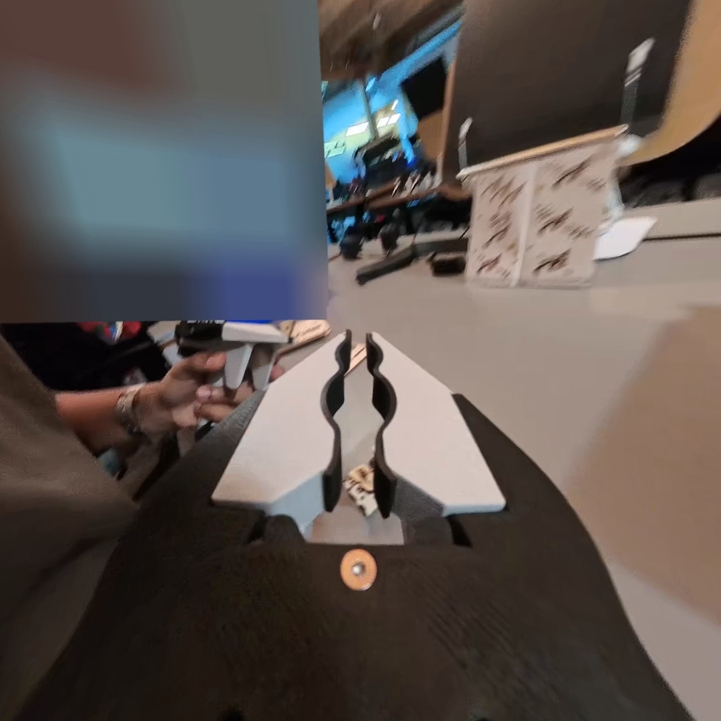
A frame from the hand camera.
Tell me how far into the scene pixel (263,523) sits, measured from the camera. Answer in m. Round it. Close to 0.06 meters.
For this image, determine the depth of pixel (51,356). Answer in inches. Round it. Approximately 35 inches.
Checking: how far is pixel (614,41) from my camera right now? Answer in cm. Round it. The camera is 34 centimeters from pixel (614,41).
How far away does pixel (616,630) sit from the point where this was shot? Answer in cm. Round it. The camera is 5 centimeters from pixel (616,630).
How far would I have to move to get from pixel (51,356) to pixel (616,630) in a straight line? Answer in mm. Close to 1271 millimeters.
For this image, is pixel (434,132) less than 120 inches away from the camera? Yes
